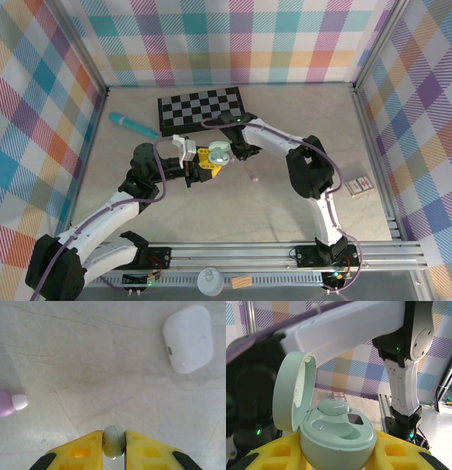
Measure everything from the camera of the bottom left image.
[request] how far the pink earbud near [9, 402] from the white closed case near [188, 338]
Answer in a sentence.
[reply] The 3D distance between the pink earbud near [9, 402] and the white closed case near [188, 338] comes to 15.6 centimetres.
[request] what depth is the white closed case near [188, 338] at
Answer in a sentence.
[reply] The camera depth at the white closed case near [188, 338] is 12.3 centimetres.
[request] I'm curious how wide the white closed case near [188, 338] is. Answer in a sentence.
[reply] The real-world width of the white closed case near [188, 338] is close to 4.4 centimetres.
